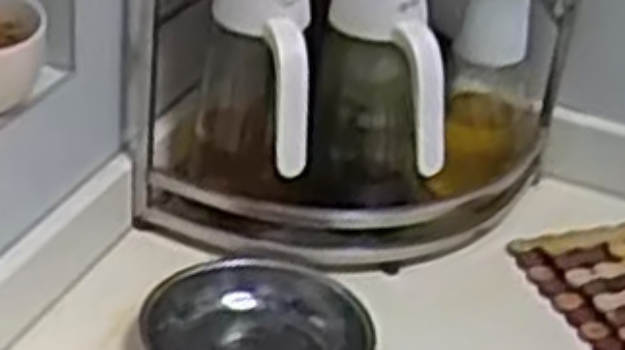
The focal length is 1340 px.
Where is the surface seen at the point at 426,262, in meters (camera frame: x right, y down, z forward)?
(0.081, 0.062, 0.948)

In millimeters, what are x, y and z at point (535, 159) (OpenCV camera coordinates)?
(167, -11, 1011)

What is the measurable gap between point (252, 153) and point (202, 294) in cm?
12.0

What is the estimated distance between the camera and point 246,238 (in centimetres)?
95.3

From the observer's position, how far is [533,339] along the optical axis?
0.885m

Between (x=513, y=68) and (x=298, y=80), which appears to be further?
(x=513, y=68)

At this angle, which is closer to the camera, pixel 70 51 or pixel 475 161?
pixel 70 51

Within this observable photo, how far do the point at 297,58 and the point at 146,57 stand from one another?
0.117 meters

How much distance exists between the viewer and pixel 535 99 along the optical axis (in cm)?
99.2

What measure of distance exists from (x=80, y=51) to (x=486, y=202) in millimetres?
317

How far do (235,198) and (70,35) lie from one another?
0.185 metres

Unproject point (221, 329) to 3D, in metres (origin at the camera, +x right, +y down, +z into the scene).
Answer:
(-0.060, 0.102, 0.874)

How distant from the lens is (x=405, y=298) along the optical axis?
91.6cm

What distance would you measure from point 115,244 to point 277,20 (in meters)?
0.199

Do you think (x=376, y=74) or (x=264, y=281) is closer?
(x=264, y=281)

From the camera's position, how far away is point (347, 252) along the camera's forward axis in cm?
94.9

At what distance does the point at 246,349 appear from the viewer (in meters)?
0.876

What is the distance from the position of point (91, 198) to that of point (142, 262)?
0.056m

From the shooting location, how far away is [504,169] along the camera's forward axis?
0.979 m

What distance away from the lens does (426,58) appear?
0.865 metres

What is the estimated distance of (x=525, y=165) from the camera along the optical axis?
992 millimetres
